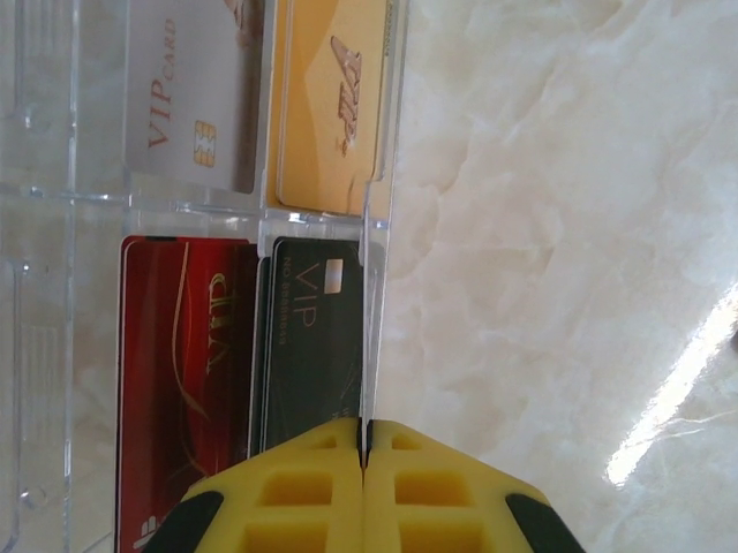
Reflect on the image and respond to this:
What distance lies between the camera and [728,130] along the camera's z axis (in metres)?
0.152

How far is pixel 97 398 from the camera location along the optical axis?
191 mm

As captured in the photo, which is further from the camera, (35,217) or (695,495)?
(35,217)

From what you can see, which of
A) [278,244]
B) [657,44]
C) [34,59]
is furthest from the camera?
[34,59]

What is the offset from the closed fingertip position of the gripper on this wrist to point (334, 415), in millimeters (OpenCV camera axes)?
(-10, 12, 60)

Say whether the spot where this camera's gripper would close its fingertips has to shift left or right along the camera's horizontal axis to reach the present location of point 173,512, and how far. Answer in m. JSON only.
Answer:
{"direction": "left", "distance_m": 0.025}

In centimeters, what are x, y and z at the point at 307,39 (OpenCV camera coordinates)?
(-1.5, -6.6, 12.3)

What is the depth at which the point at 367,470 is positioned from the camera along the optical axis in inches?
2.76

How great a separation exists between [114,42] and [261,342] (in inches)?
5.54

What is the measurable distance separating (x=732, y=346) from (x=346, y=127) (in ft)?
0.504

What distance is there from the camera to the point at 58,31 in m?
0.178

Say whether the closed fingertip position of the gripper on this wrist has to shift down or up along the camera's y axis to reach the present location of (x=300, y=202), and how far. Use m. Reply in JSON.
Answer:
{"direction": "up", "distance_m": 0.056}

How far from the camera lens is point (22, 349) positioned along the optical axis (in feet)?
0.634

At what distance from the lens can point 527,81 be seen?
0.159 metres

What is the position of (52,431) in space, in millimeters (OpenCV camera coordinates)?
(-134, 66, 195)

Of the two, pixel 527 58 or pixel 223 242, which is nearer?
pixel 223 242

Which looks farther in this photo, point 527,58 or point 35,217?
point 35,217

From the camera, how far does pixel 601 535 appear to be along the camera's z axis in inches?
6.66

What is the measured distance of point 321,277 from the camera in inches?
5.50

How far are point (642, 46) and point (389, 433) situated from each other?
158 millimetres

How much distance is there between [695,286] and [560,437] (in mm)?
72

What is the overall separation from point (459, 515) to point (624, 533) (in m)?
0.154

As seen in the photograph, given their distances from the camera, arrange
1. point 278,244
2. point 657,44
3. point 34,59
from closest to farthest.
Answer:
1. point 278,244
2. point 657,44
3. point 34,59

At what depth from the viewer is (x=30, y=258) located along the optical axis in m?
0.189

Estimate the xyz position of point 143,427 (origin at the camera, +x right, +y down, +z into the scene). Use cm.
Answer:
(-5.3, 3.6, 11.0)

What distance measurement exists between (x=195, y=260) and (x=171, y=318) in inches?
0.65

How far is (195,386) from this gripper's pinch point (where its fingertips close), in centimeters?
5.7
